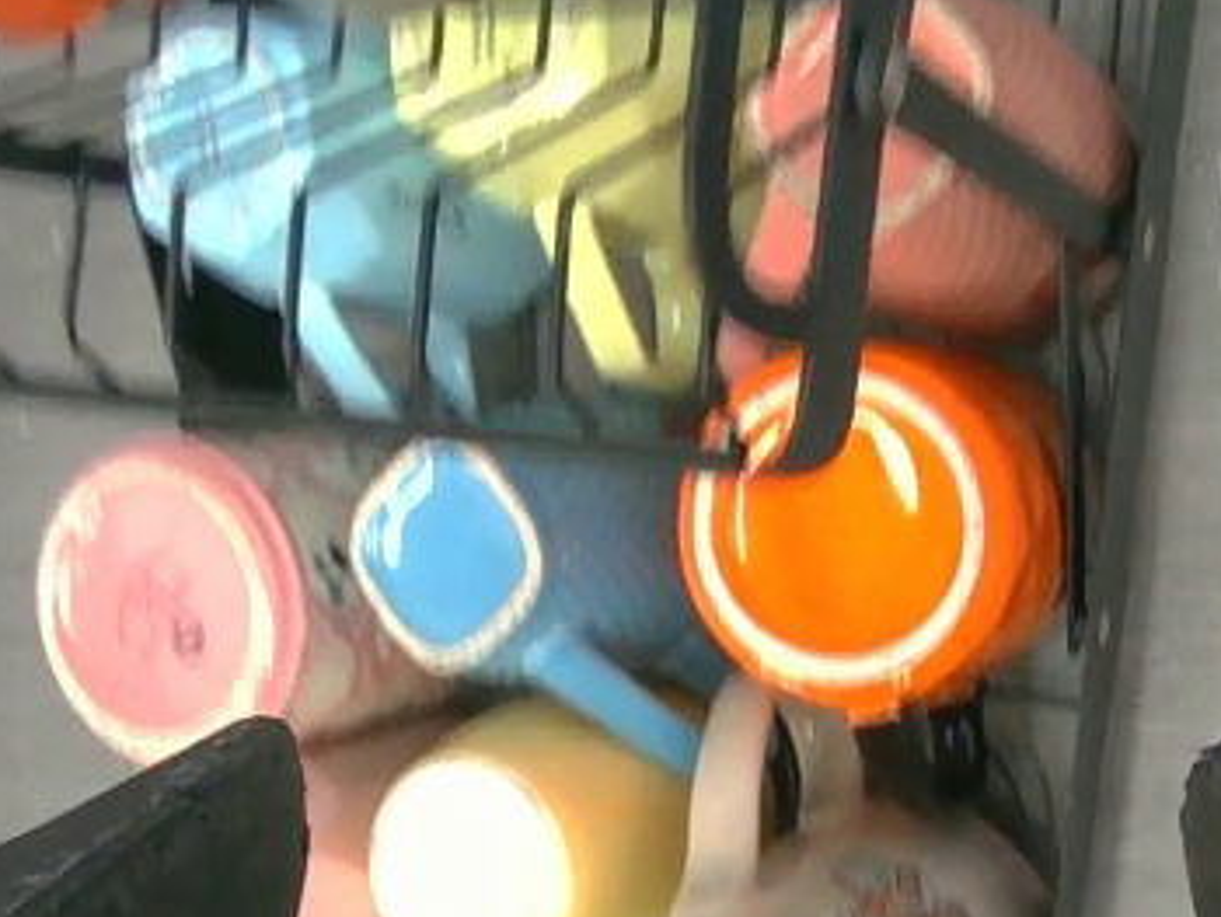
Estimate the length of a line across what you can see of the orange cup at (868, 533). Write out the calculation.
Actual span ≈ 8.7 cm
Edge pixels: (682, 533), (1062, 533)
Span in pixels = 1062 - 682 = 380 px
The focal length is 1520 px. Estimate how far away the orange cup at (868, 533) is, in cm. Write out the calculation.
Depth = focal length * actual span / span in pixels = 1520 * 8.7 / 380 = 34.8 cm
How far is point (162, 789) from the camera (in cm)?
12.3
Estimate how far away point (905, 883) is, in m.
0.362
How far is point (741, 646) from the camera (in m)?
0.352
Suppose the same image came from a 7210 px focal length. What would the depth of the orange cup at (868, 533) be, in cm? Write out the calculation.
Depth = focal length * actual span / span in pixels = 7210 * 8.7 / 380 = 165.1 cm
